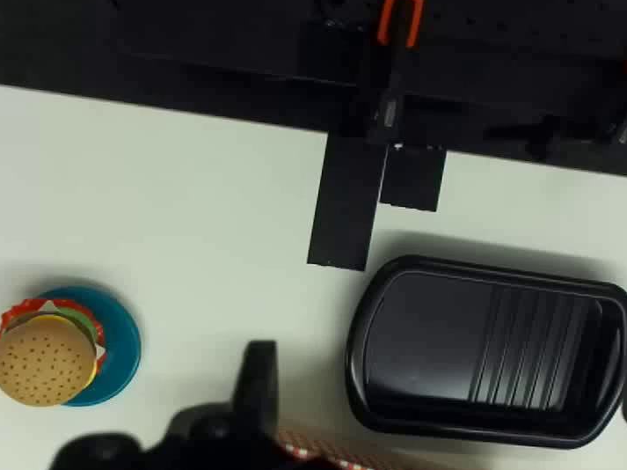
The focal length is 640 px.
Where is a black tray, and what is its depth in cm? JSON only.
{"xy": [486, 345], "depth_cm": 57.2}
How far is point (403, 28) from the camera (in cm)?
46.2
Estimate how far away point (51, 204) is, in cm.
49.5
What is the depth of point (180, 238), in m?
0.515
